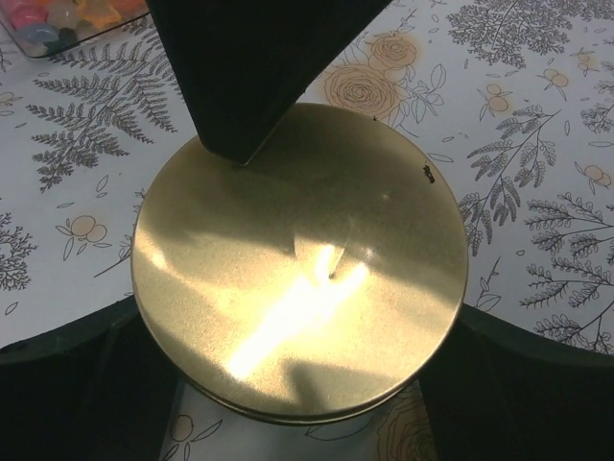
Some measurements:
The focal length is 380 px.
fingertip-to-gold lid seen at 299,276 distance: 0.064 m
